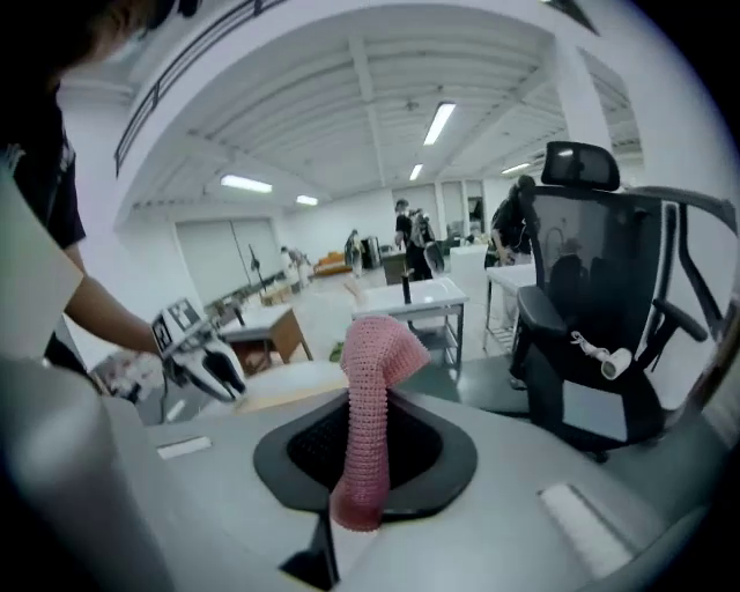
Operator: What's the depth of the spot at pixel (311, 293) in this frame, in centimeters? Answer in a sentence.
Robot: The distance between the lens and the spot at pixel (311, 293) is 453.7 centimeters.
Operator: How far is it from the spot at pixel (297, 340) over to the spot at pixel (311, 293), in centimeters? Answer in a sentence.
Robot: The segment joining the spot at pixel (297, 340) and the spot at pixel (311, 293) has a length of 321.7 centimeters.
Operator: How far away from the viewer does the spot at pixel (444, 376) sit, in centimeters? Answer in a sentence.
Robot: The spot at pixel (444, 376) is at a depth of 104.1 centimeters.
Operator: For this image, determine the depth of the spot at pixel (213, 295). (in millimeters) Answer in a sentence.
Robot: From where the picture was taken, the spot at pixel (213, 295) is about 3023 millimeters away.
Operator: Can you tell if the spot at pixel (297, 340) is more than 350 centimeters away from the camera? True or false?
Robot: False
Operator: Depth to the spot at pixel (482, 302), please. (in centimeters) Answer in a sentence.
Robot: The range from the camera to the spot at pixel (482, 302) is 245.3 centimeters.
